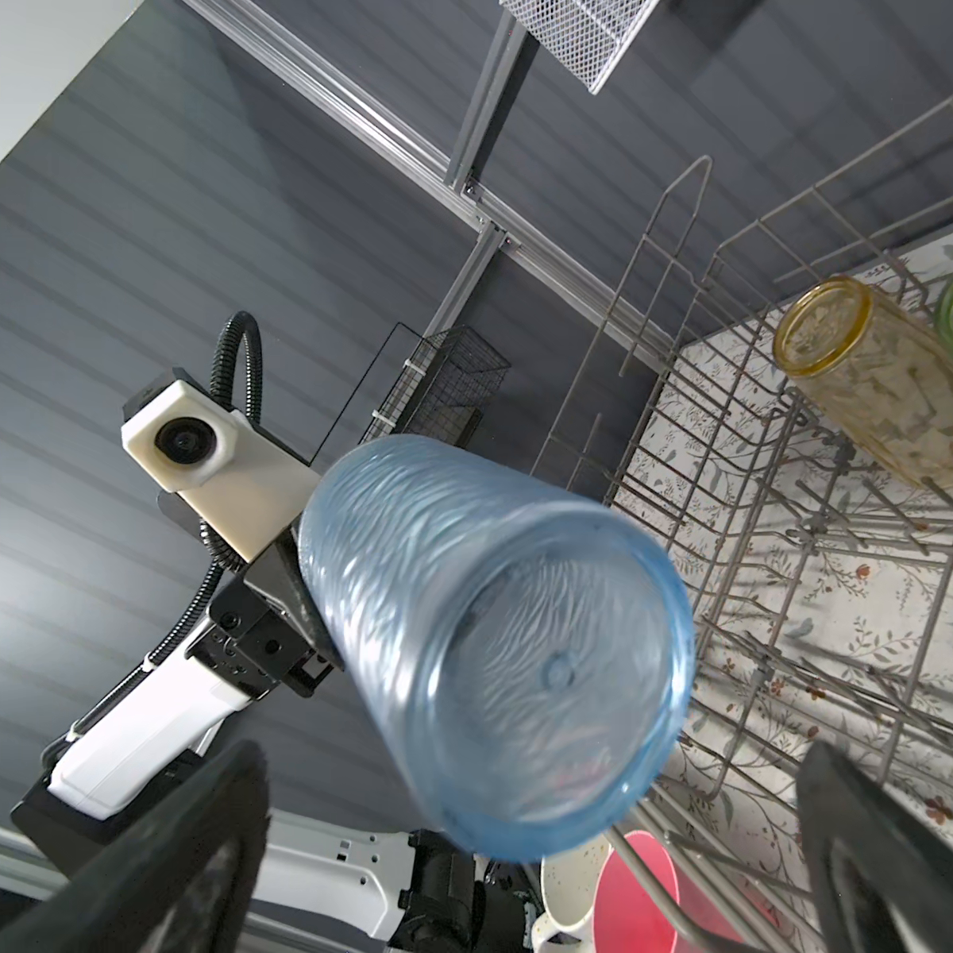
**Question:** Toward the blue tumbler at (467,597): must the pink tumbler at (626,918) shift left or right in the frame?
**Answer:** left

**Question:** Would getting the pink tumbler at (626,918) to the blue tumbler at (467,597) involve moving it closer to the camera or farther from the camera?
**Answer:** closer

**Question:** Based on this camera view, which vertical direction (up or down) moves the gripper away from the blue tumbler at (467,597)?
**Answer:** down

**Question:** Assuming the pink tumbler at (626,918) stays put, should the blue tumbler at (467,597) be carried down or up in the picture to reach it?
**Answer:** down

